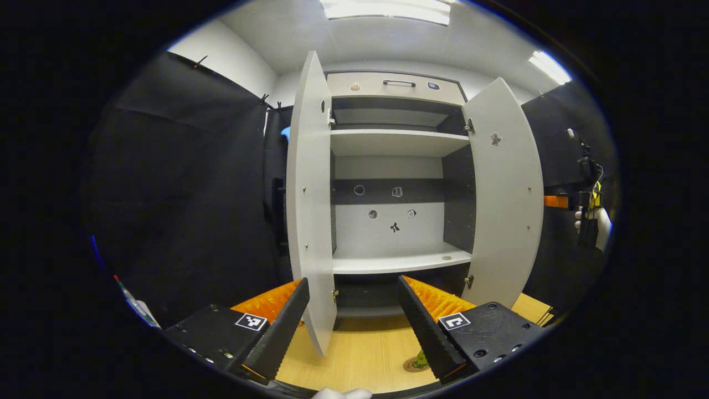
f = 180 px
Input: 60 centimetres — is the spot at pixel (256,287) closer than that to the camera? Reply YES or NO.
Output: NO
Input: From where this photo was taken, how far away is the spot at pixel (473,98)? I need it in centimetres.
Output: 40.5 centimetres
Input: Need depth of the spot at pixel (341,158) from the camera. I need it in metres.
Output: 0.766 metres
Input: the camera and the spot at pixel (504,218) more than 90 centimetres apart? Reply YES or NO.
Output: NO
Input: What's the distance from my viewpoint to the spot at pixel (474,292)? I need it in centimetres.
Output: 45.9 centimetres
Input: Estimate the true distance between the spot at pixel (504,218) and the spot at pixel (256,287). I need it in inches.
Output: 54.7 inches
